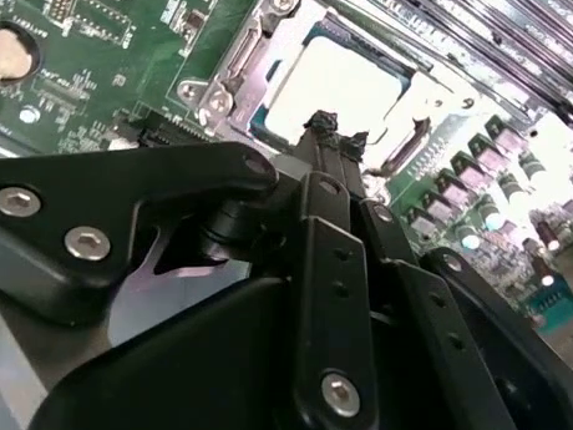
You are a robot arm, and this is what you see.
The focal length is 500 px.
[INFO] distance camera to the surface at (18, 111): 20.4 centimetres
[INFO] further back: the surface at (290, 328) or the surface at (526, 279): the surface at (526, 279)
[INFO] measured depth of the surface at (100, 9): 17.6 centimetres
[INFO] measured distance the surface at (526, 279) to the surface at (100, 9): 22.7 centimetres
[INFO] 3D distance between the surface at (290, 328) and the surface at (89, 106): 16.2 centimetres
